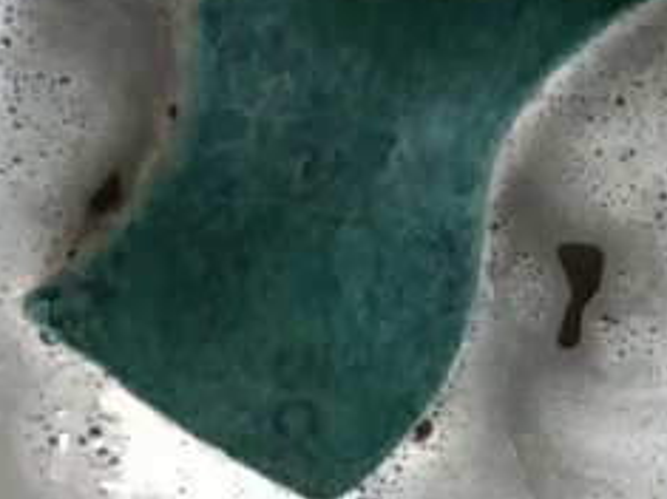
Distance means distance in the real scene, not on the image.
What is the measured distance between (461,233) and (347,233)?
0.073 ft

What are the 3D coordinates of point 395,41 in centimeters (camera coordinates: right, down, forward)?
(1.2, -3.7, 16.9)

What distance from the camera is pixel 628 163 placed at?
0.18 metres

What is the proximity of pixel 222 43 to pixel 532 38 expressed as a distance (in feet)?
0.18

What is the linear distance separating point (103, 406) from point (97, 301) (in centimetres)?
2.2

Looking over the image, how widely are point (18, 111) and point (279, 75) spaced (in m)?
0.05

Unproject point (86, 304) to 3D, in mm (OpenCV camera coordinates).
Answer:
(-47, 11, 181)

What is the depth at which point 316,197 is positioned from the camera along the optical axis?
0.17 metres

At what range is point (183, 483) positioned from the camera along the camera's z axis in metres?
0.19

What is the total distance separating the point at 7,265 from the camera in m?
0.18

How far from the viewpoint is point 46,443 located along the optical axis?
0.19m

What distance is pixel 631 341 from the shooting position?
0.607 ft

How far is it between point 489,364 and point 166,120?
0.08 m

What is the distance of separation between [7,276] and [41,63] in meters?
0.04

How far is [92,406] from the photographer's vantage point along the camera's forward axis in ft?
0.61

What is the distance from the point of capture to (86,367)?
7.30 inches

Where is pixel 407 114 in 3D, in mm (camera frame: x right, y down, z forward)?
(14, -25, 173)

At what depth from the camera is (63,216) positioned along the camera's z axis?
0.18 meters
